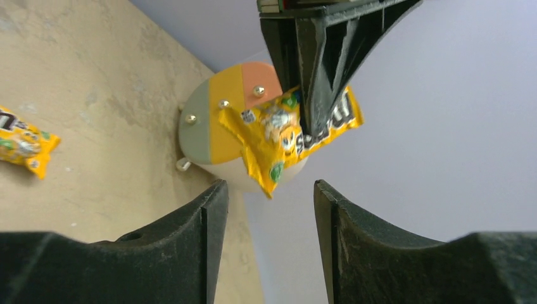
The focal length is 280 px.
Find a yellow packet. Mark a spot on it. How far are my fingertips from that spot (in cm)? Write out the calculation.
Where the fingertips would meet: at (270, 184), depth ~ 15.0 cm
Yellow packet: at (28, 144), depth ~ 29.2 cm
Ahead = object depth - fingertip depth = 29.2 - 15.0 = 14.2 cm
Right of the fingertips ~ -26.2 cm
Down from the fingertips ~ -2.9 cm
Distance = sqrt(ahead**2 + right**2 + down**2) = sqrt(14.2**2 + (-26.2)**2 + (-2.9)**2) = 29.9 cm
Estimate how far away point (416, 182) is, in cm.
66.5
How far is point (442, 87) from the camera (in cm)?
69.8
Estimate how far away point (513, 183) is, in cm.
60.2
